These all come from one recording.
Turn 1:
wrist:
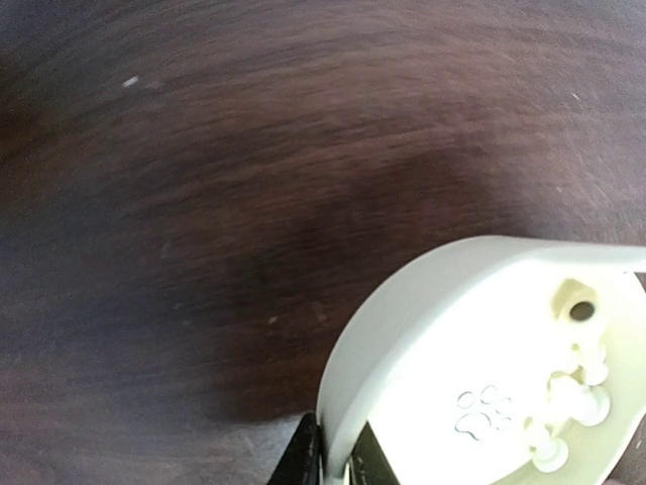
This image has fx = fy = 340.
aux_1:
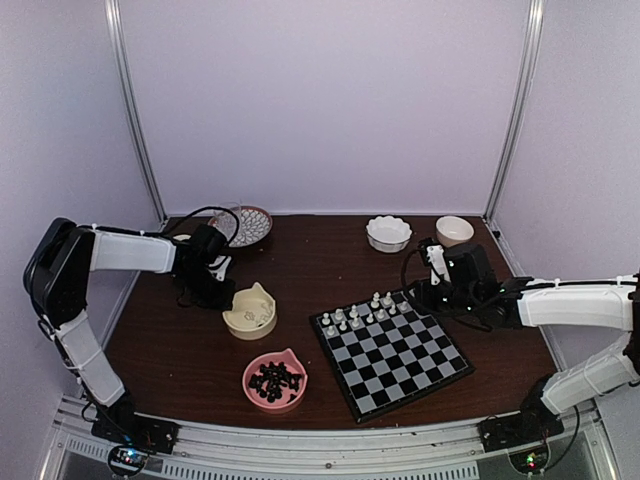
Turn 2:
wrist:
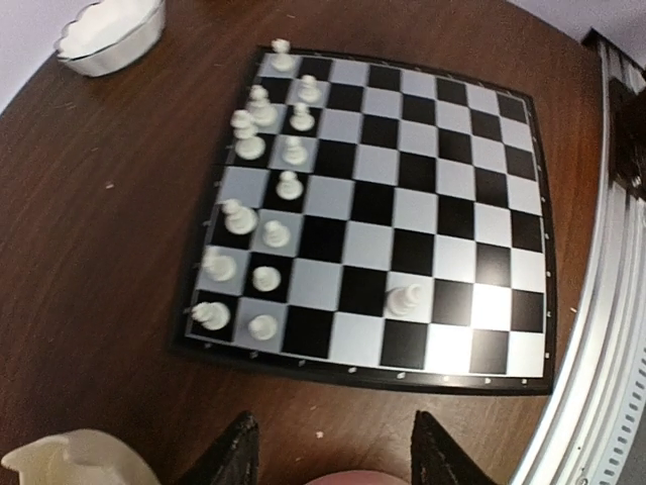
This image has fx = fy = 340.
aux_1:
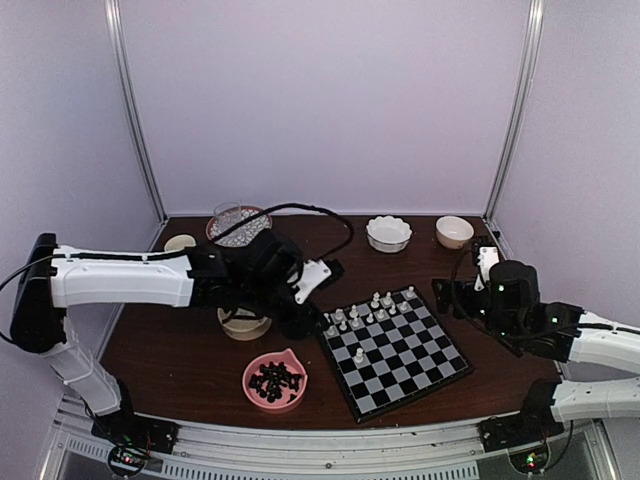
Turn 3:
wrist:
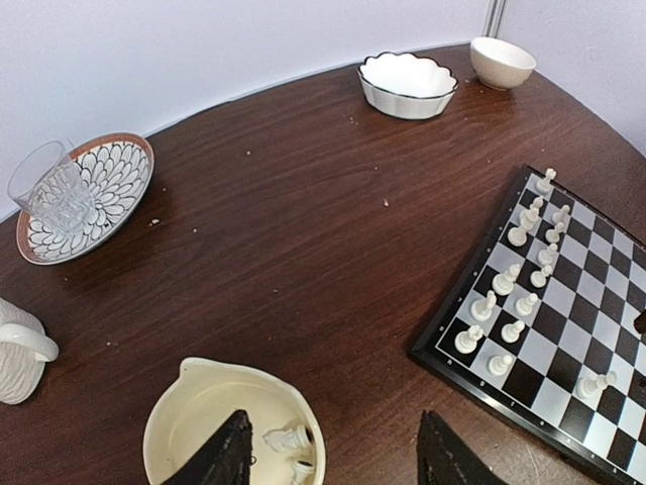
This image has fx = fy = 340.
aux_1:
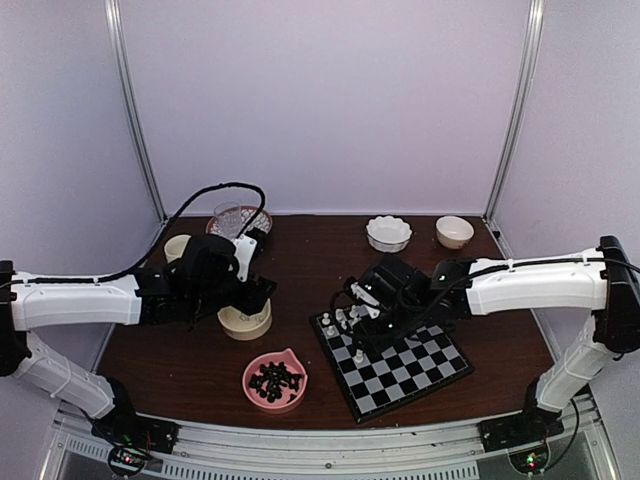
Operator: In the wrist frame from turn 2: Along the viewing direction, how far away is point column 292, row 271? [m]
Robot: approximately 0.223 m
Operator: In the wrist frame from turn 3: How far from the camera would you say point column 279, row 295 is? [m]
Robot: approximately 0.292 m
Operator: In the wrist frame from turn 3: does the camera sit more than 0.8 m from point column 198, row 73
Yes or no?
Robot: no
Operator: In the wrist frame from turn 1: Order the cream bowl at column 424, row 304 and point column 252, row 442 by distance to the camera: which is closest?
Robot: the cream bowl at column 424, row 304
